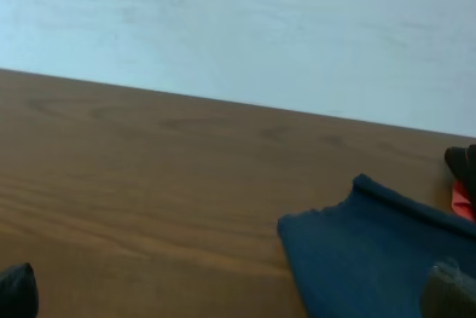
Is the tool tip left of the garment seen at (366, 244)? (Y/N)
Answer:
Y
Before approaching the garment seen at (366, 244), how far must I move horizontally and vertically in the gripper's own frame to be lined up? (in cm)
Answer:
Move 12.4 centimeters right and 15.1 centimeters down.
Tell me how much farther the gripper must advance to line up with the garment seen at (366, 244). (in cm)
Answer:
Still 21.5 centimeters.
